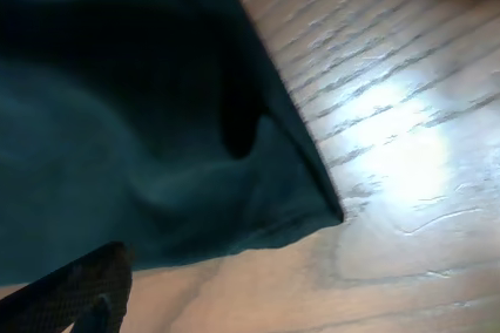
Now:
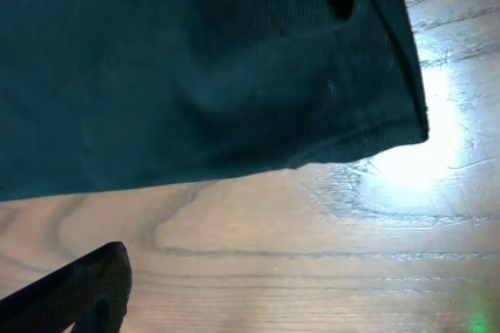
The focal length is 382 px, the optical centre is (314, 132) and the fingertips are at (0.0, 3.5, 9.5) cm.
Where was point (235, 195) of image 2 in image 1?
[231, 286]
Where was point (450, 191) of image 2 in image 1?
[415, 252]
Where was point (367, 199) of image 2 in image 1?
[347, 270]
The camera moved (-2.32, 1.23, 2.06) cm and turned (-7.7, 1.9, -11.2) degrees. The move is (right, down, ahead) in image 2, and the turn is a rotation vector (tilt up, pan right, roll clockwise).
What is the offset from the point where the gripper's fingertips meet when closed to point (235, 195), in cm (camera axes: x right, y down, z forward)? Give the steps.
Same point in image 1: (231, 286)
Lens distortion: small
With the camera's turn undone = (231, 286) rotated by (7.7, -1.9, 11.2) degrees = (199, 211)
Parallax in x = 199 - 235 = -36 px
Pixels from centre = 199 - 314 = -115 px
Depth = (focal length * move right - pixels from centre * move ahead) / parallax = (382 * (-2.32) - (-115) * 2.06) / (-36) = (-886.24 - (-236.9)) / (-36) = -649.34 / (-36) = 18.0 cm
Right of the camera = (x - centre x) * depth / focal length = (235 - 314) * 18.0 / 382 = -3.7 cm
Down from the camera = (y - centre y) * depth / focal length = (195 - 132) * 18.0 / 382 = 3.0 cm
Offset = (right, down, depth) - fingertips = (-3.7, 3.0, 18.0) - (0.0, 3.5, 9.5) = (-3.7, -0.5, 8.5) cm
Between the fingers? no
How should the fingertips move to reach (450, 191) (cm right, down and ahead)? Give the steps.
Same point in image 1: (415, 252)
Lens distortion: small
With the camera's turn undone = (415, 252) rotated by (7.7, -1.9, 11.2) degrees = (379, 212)
Parallax in x = 379 - 450 = -71 px
Pixels from centre = 379 - 314 = 65 px
Depth = (focal length * move right - pixels from centre * move ahead) / parallax = (382 * (-2.32) - 65 * 2.06) / (-71) = (-886.24 - 133.9) / (-71) = -1020.14 / (-71) = 14.4 cm
Right of the camera = (x - centre x) * depth / focal length = (450 - 314) * 14.4 / 382 = 5.1 cm
Down from the camera = (y - centre y) * depth / focal length = (191 - 132) * 14.4 / 382 = 2.2 cm
Offset = (right, down, depth) - fingertips = (5.1, 2.2, 14.4) - (0.0, 3.5, 9.5) = (5.1, -1.3, 4.9) cm
Between the fingers? no
